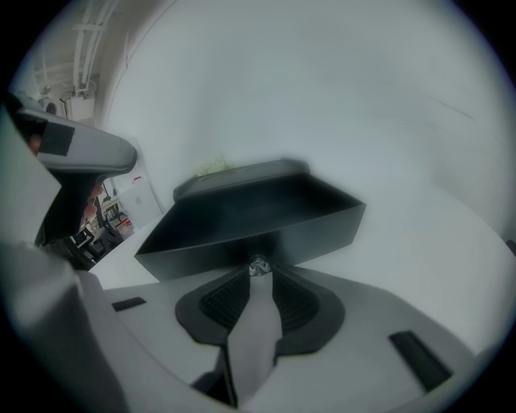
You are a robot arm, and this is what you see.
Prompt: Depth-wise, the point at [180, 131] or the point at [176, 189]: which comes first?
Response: When the point at [180, 131] and the point at [176, 189] are compared by distance to the camera, the closer is the point at [176, 189].

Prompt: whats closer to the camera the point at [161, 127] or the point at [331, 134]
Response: Out of the point at [161, 127] and the point at [331, 134], closest to the camera is the point at [331, 134].

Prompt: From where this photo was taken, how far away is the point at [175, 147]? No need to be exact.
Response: The point at [175, 147] appears at a camera distance of 58 centimetres.

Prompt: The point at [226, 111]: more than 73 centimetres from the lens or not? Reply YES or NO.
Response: NO

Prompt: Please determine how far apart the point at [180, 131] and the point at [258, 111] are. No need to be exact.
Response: Going straight from the point at [180, 131] to the point at [258, 111] covers 45 centimetres.

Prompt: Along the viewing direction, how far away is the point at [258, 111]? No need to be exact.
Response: The distance from the camera to the point at [258, 111] is 37 centimetres.

